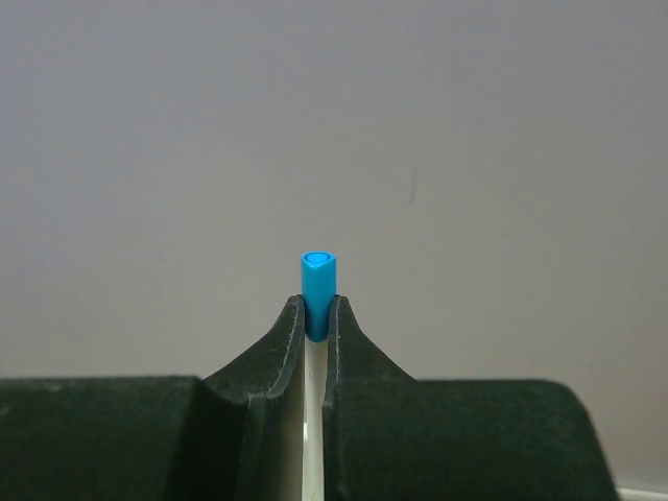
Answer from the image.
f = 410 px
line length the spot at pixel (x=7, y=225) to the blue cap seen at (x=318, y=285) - 341 mm
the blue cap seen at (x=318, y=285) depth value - 133 mm
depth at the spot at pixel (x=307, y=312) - 131 mm
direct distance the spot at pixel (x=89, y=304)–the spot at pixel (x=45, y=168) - 136 mm
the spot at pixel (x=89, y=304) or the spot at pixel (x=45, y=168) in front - The spot at pixel (x=45, y=168)
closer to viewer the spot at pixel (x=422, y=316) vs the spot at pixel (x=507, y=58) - The spot at pixel (x=507, y=58)
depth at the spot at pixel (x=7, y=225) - 339 mm
